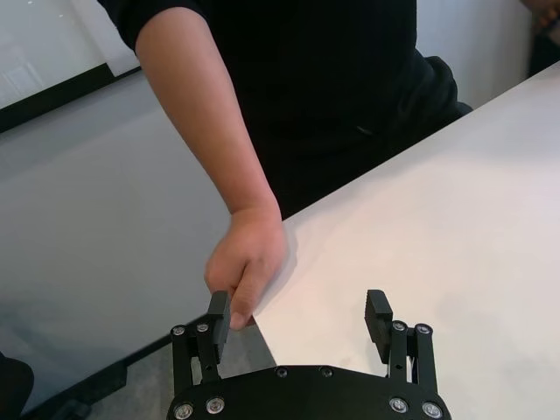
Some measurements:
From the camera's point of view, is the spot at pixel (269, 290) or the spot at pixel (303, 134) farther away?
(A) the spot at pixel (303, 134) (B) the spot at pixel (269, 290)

(A) the spot at pixel (303, 134)

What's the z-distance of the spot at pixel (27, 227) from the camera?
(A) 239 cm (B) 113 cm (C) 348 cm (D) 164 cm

(B) 113 cm

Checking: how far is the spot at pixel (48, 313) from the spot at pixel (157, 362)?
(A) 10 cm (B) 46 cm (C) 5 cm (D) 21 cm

(B) 46 cm

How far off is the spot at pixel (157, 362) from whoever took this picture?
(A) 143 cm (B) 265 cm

(A) 143 cm

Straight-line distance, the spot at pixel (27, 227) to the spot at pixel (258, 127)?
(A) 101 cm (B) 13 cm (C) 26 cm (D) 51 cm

(A) 101 cm

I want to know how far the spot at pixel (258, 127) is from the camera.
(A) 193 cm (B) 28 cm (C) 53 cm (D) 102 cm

(C) 53 cm

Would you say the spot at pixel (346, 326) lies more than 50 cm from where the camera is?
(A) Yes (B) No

(B) No

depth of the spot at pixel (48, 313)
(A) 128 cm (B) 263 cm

(A) 128 cm

